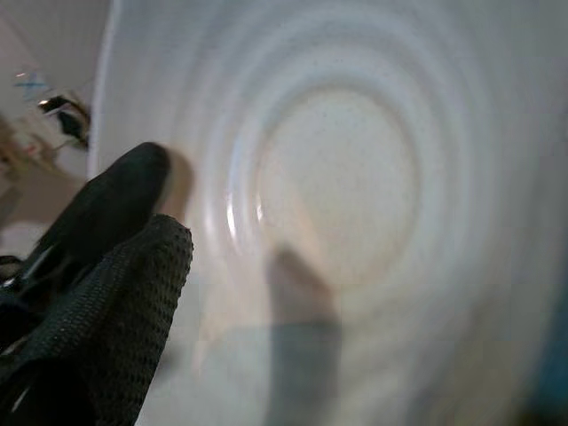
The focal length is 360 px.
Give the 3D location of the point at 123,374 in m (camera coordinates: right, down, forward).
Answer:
(-0.028, 0.030, 0.062)

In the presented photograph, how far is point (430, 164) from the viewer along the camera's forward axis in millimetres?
104

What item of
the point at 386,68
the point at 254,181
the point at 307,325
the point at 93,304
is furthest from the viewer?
the point at 254,181

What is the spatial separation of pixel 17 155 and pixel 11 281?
2.126ft

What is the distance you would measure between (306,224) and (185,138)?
2.83 inches

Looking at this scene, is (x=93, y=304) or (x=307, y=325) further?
(x=307, y=325)

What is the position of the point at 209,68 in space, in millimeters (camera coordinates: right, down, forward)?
(-33, -63, 160)

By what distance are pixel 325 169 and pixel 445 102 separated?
0.052m

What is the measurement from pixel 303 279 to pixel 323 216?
26mm

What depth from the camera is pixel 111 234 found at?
141 mm

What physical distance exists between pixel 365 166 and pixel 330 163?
1.7 cm

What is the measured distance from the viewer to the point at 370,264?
4.72 inches

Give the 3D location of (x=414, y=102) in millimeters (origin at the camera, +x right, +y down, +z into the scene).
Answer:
(39, -32, 106)

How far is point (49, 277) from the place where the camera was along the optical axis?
0.127 meters

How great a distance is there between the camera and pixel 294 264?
0.143 m

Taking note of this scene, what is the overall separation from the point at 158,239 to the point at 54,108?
0.712 m

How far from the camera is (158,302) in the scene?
7.3 centimetres

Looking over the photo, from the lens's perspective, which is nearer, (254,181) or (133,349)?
(133,349)

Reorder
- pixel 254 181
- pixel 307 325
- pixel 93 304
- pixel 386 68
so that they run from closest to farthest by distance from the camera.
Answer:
pixel 93 304, pixel 386 68, pixel 307 325, pixel 254 181

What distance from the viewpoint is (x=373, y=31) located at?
11.2 centimetres

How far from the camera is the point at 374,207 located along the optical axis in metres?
0.120

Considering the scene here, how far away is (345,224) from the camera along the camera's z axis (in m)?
0.129

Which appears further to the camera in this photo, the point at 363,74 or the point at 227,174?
the point at 227,174
